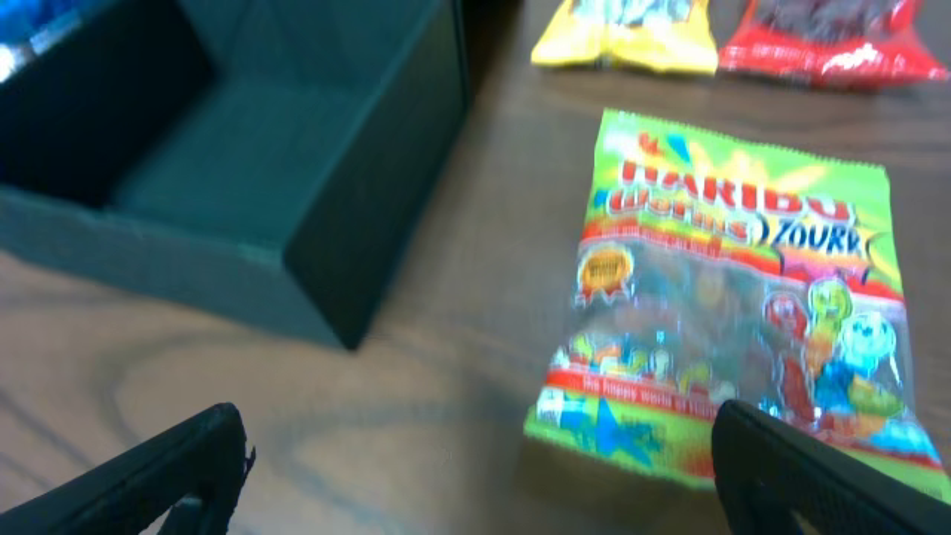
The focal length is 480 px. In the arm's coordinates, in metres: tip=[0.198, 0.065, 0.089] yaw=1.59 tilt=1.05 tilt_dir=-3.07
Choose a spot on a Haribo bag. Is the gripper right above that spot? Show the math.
Haribo bag: at (843, 43)
Spot straight below the gripper: (498, 520)
Gap right in the image ≈ 0.204 m
Gap up in the image ≈ 0.233 m
Image right, in the arm's axes = (cos(yaw), sin(yaw)) = (cos(1.59), sin(1.59)) = (-0.019, 1.000)
Image up, in the arm's axes = (-sin(yaw), cos(yaw)) = (-1.000, -0.019)
Move = gap right · image right + gap up · image up = 0.204 · (-0.019, 1.000) + 0.233 · (-1.000, -0.019) = (-0.237, 0.200) m
New position = tip + move = (0.198, 0.065) + (-0.237, 0.200) = (-0.039, 0.265) m
Length of the move = √((-0.237)² + 0.200²) = 0.310 m
Lined up (within 0.02 m)? 0.310 ≥ 0.02, so no
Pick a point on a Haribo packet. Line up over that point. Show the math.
Haribo packet: at (648, 34)
Spot straight below the gripper: (498, 520)
Gap right in the image ≈ 0.101 m
Gap up in the image ≈ 0.259 m
Image right, in the arm's axes = (cos(yaw), sin(yaw)) = (cos(1.59), sin(1.59)) = (-0.019, 1.000)
Image up, in the arm's axes = (-sin(yaw), cos(yaw)) = (-1.000, -0.019)
Move = gap right · image right + gap up · image up = 0.101 · (-0.019, 1.000) + 0.259 · (-1.000, -0.019) = (-0.261, 0.096) m
New position = tip + move = (0.198, 0.065) + (-0.261, 0.096) = (-0.063, 0.161) m
Length of the move = √((-0.261)² + 0.096²) = 0.278 m
Already lined up (within 0.02 m)? 0.278 ≥ 0.02, so no
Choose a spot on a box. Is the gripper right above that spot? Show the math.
Box: at (229, 131)
Spot straight below the gripper: (498, 520)
Gap right in the image ≈ -0.172 m
Gap up in the image ≈ 0.229 m
Image right, in the arm's axes = (cos(yaw), sin(yaw)) = (cos(1.59), sin(1.59)) = (-0.019, 1.000)
Image up, in the arm's axes = (-sin(yaw), cos(yaw)) = (-1.000, -0.019)
Move = gap right · image right + gap up · image up = -0.172 · (-0.019, 1.000) + 0.229 · (-1.000, -0.019) = (-0.226, -0.176) m
New position = tip + move = (0.198, 0.065) + (-0.226, -0.176) = (-0.028, -0.111) m
Length of the move = √((-0.226)² + (-0.176)²) = 0.286 m
Lined up (within 0.02 m)? 0.286 ≥ 0.02, so no
